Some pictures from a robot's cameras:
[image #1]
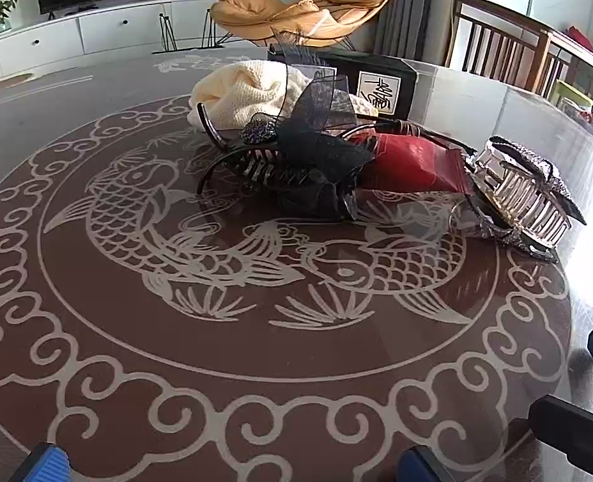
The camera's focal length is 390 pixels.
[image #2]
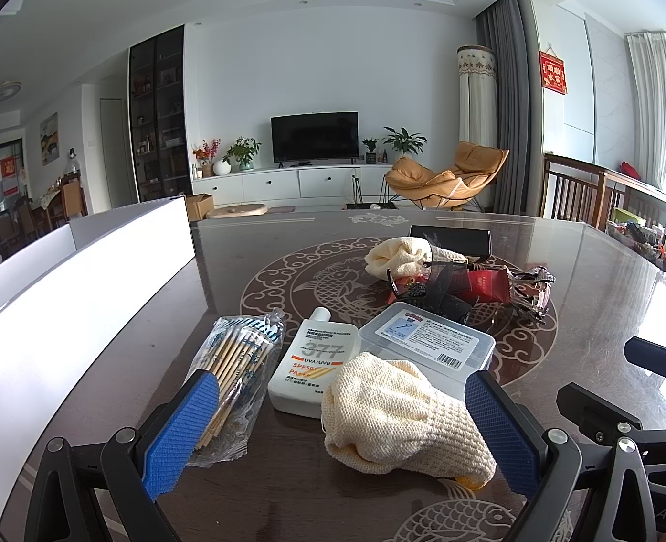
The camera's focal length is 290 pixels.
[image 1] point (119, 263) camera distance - 15.9 cm
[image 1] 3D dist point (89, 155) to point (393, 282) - 20.2 cm
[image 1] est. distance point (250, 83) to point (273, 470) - 17.9 cm
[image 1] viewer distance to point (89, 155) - 23.2 cm
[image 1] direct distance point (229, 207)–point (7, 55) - 284.1 cm
